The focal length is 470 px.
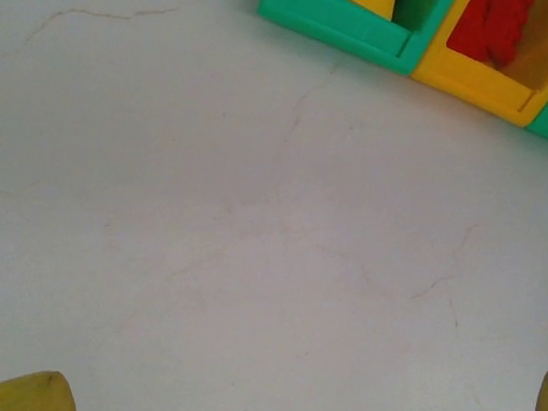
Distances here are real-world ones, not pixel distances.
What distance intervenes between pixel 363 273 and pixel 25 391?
0.257 m

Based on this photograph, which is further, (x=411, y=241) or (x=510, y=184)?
(x=510, y=184)

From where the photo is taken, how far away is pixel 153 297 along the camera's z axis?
260mm

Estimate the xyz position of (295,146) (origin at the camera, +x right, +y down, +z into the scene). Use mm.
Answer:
(15, -40, 320)

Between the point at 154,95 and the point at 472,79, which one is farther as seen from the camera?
the point at 472,79

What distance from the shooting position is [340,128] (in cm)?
33.8

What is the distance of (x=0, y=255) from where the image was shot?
23.7 cm

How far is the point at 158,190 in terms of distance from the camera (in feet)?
0.906

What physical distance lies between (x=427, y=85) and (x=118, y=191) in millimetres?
262

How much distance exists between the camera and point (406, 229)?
1.114ft

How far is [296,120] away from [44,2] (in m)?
0.166

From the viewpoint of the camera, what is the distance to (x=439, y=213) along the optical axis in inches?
14.01

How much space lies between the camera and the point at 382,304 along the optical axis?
1.037 ft

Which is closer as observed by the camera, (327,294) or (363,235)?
(327,294)

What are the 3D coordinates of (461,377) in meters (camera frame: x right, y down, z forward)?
(0.136, 0.125, 0.326)

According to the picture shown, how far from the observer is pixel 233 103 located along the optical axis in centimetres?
31.0

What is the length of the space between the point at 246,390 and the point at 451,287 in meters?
0.174

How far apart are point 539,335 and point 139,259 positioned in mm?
320

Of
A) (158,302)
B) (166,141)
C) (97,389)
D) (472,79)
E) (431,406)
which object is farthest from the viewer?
(472,79)

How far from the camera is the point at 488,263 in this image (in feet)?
1.191

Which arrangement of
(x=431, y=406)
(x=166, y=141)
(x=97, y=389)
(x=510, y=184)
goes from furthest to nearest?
(x=510, y=184) > (x=431, y=406) > (x=166, y=141) > (x=97, y=389)

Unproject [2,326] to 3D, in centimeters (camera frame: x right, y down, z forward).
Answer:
(-13.2, 5.9, 23.0)

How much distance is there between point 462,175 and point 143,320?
27.0 cm
